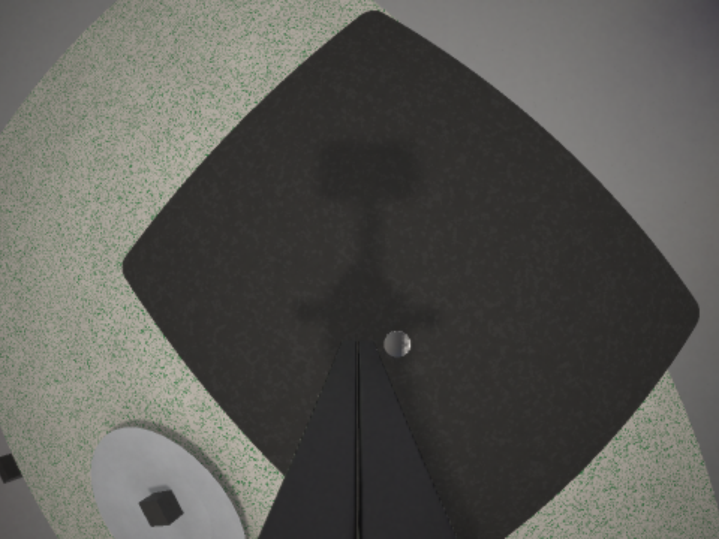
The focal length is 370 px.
Between the plate @ 156,470 and the spot at pixel 707,90, the distance is 72.9 in.
The image puts the block @ 161,508 at a depth of 11.0 in.
Along the camera's viewing axis, the coin @ 397,343 is 11.6 in out.
Measured point to point, the coin @ 397,343 and the block @ 161,508 are 11.2 in apart.
The plate @ 156,470 lies at roughly 12.3 in from the camera.
The straight-line distance between the spot at pixel 81,448 and the spot at pixel 596,288 is 22.9 in.
Comparing how far the spot at pixel 632,406 and the spot at pixel 244,120 are from the camera, the farther is the spot at pixel 244,120.
The z-distance from the camera to the spot at pixel 81,448 is 13.1 in.
